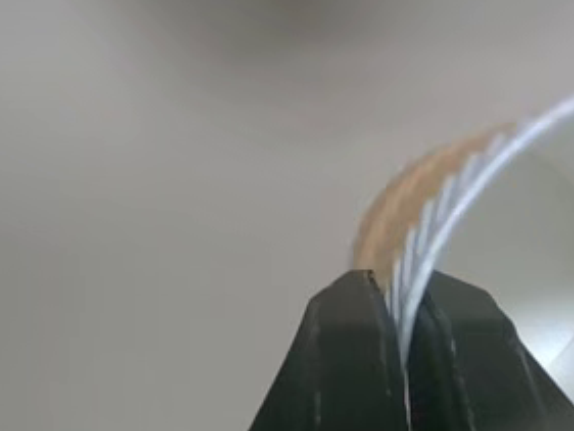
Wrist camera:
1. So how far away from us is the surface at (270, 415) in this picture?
~6.9 cm
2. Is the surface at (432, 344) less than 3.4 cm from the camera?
no
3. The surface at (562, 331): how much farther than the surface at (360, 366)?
~8.6 cm
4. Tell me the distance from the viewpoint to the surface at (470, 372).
~7.0 cm
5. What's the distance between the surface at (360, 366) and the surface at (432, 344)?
~0.9 cm
